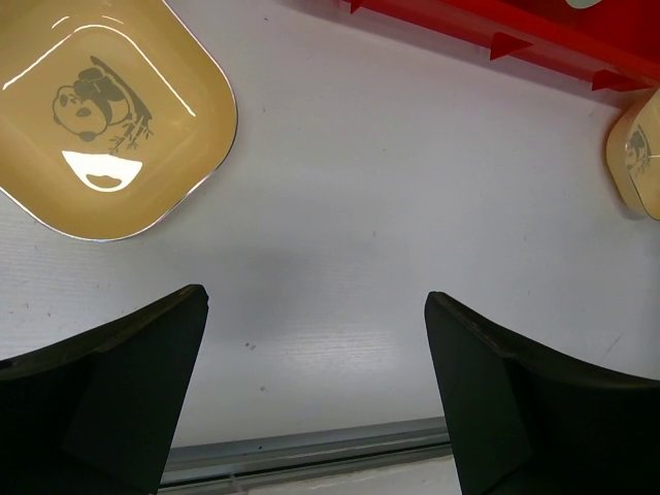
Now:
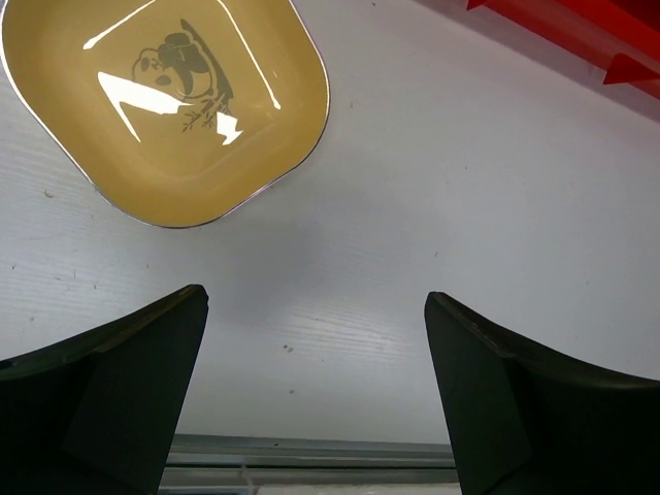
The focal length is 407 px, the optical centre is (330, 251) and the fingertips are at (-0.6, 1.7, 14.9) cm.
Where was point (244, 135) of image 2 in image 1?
[167, 150]
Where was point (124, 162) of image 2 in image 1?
[58, 190]
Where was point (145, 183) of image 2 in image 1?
[81, 205]
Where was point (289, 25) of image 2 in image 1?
[187, 44]
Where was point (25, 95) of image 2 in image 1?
out of view
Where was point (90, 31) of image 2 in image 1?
[5, 76]
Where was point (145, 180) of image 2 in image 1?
[80, 203]
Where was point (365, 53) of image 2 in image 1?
[267, 61]
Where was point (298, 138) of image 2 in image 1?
[216, 142]
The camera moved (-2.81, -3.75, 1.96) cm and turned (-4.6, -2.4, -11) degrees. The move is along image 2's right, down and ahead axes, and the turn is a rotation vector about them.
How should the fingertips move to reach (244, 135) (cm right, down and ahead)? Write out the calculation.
Match in image 1: (167, 150)
Lens distortion: small
With the camera's turn undone = (167, 150) rotated by (4.6, 2.4, 11) degrees = (208, 88)
Parallax in y = 88 - 135 = -47 px
Pixels from centre = 88 - 251 = -163 px
Depth = (focal length · move down - pixels from centre · move ahead) / parallax = (407 · (-3.75) - (-163) · 1.96) / (-47) = (-1526.25 - (-319.48)) / (-47) = -1206.77 / (-47) = 25.7 cm
Right of the camera = (x - centre x) · depth / focal length = (244 - 330) · 25.7 / 407 = -5.4 cm
Down from the camera = (y - centre y) · depth / focal length = (135 - 251) · 25.7 / 407 = -7.3 cm
Offset = (right, down, depth) - fingertips = (-5.4, -7.3, 25.7) - (-0.6, 1.7, 14.9) = (-4.8, -9.0, 10.8) cm
Between the fingers? no
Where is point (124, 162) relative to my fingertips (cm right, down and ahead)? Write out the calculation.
Match in image 1: (58, 190)
Lens distortion: small
With the camera's turn undone = (58, 190) rotated by (4.6, 2.4, 11) degrees = (96, 109)
Parallax in y = 109 - 162 = -53 px
Pixels from centre = 109 - 251 = -142 px
Depth = (focal length · move down - pixels from centre · move ahead) / parallax = (407 · (-3.75) - (-142) · 1.96) / (-53) = (-1526.25 - (-278.32)) / (-53) = -1247.93 / (-53) = 23.5 cm
Right of the camera ≈ -12.0 cm
Down from the camera ≈ -5.2 cm
Offset = (right, down, depth) - fingertips = (-12.0, -5.2, 23.5) - (-0.6, 1.7, 14.9) = (-11.4, -6.9, 8.6) cm
Between the fingers? no
